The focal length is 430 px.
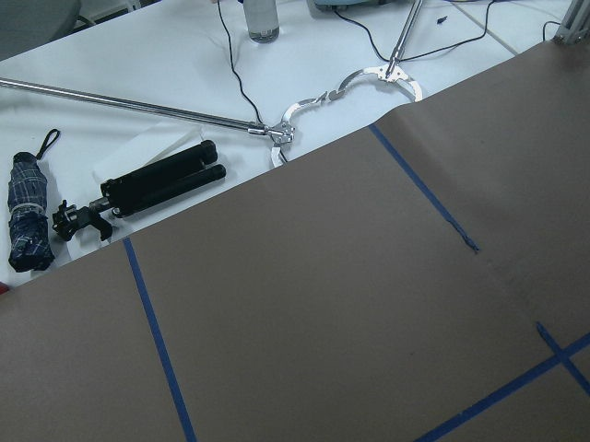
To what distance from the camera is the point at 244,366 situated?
1.636 ft

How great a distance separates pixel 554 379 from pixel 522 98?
16.55 inches

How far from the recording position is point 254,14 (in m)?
0.891

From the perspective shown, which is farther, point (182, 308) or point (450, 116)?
point (450, 116)

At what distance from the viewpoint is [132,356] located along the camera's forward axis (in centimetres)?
51.6

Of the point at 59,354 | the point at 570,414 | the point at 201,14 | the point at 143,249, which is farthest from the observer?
the point at 201,14

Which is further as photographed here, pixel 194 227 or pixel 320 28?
pixel 320 28

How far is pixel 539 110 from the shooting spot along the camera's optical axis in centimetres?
64.7

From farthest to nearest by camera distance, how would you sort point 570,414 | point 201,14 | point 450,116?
point 201,14 > point 450,116 > point 570,414

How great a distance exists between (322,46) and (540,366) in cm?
73.2

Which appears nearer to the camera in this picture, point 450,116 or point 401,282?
point 401,282

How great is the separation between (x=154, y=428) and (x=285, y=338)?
0.174 metres

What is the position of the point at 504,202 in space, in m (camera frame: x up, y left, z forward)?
(0.029, -0.281, 0.576)

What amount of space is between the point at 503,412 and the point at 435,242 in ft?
0.682

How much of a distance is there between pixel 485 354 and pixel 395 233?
179mm

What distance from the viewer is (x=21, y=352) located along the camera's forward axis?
1.740ft

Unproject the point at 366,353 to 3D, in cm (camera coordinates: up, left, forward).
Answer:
(-15.0, -8.2, 49.4)

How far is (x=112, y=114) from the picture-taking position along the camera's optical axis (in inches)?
33.60

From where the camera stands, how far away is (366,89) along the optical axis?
2.738 ft

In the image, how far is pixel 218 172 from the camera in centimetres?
72.9

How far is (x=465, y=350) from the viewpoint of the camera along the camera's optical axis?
48.6 cm

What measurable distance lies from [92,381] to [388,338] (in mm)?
352

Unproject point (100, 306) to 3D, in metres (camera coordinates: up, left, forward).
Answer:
(-0.107, 0.251, 0.552)
